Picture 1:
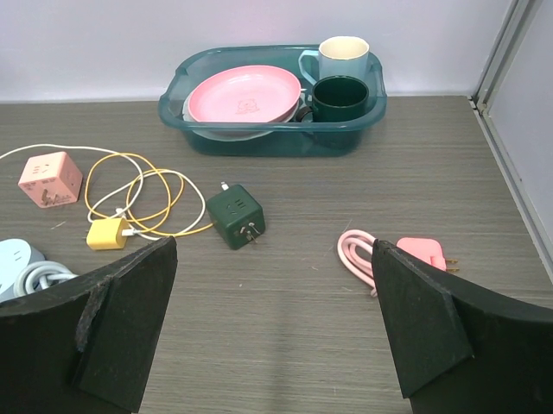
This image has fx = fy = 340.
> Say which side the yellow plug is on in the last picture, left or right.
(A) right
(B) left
B
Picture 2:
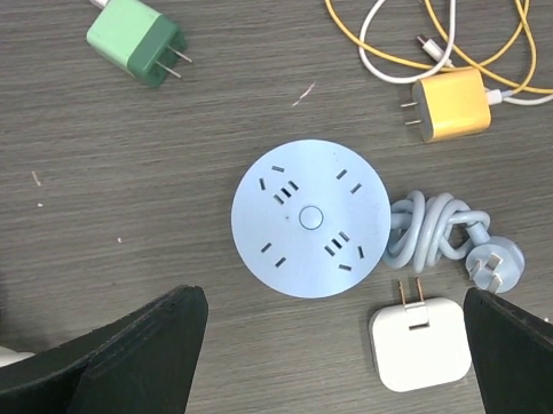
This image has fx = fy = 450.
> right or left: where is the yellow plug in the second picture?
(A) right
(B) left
A
